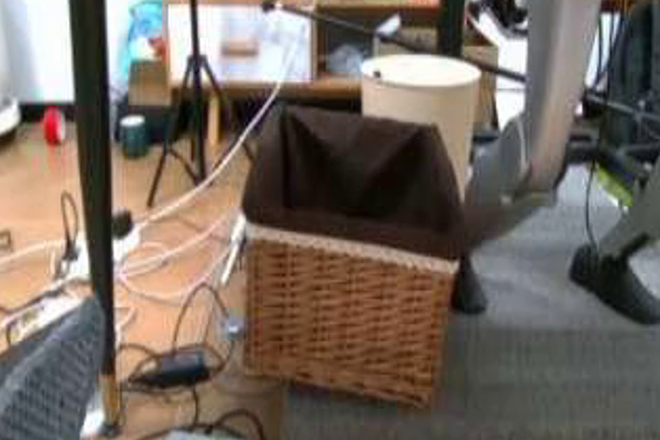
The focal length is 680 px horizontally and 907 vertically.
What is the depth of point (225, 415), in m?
1.146
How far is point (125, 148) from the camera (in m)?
2.242
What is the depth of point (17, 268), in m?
1.615
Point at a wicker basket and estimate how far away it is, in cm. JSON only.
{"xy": [345, 316], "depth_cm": 96.7}
